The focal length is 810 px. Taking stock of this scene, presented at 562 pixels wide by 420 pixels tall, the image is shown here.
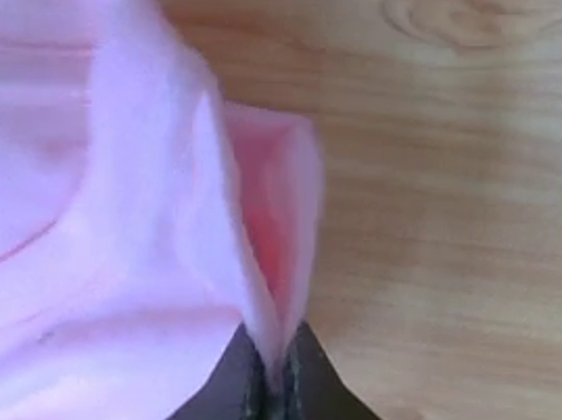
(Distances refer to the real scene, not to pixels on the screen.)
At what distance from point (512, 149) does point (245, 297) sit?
2.65 inches

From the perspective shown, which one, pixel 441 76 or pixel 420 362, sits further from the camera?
pixel 420 362

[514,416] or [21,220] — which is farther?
[514,416]

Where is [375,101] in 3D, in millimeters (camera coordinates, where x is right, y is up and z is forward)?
(20, 23, 176)

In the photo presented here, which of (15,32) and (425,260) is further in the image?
(425,260)

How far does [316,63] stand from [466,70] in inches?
1.26

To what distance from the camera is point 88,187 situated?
0.159 meters

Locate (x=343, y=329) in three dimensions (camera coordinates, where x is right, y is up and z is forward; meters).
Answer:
(0.015, -0.029, 0.196)

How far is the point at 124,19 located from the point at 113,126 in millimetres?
21

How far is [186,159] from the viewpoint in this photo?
0.495 ft

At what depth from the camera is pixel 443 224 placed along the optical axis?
0.182 m

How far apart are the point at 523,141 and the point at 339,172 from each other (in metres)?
0.040

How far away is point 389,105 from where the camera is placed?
176 millimetres

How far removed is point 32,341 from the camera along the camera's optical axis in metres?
0.169

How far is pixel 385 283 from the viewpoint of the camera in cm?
19.0

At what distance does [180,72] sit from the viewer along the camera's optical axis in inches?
6.01

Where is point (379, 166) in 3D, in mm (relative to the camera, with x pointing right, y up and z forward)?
(22, 10, 181)

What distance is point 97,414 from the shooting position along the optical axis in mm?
172

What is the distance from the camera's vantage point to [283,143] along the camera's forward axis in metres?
0.164

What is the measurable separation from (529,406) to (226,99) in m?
0.102

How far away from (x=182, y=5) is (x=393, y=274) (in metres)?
0.077
